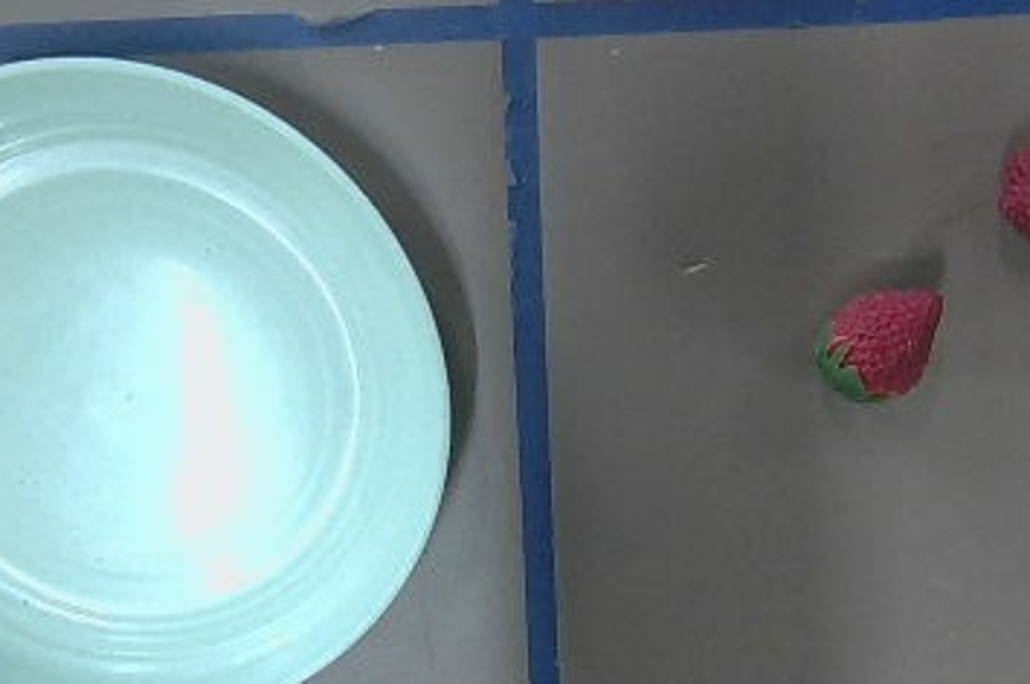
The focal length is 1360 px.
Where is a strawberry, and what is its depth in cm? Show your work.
Position in the image: (874, 352)
Edges: (859, 402), (894, 291)
Apparent size = √((894 − 859)² + (402 − 291)²) = 116 px
True size ≈ 3.4 cm
Distance from the camera = focal length × true size ÷ apparent size = 1360 × 3.4 ÷ 116 = 39.9 cm
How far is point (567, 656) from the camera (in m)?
0.45
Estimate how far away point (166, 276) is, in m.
0.41
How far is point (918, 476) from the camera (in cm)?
43.5
